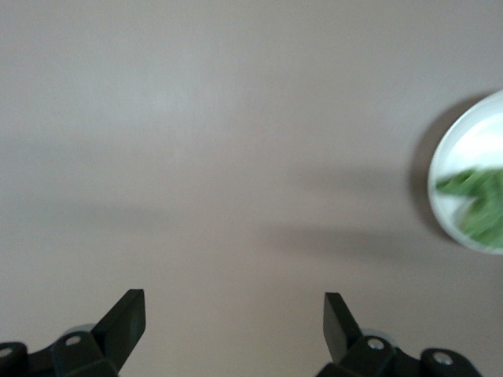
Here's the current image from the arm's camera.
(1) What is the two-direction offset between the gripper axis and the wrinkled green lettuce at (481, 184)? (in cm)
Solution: Right: 28.6 centimeters; up: 5.3 centimeters.
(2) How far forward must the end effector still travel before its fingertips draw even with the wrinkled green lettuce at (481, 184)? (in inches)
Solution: 8.2 inches.
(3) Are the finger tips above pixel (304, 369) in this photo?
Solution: Yes.
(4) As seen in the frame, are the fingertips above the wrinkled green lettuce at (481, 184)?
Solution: No.
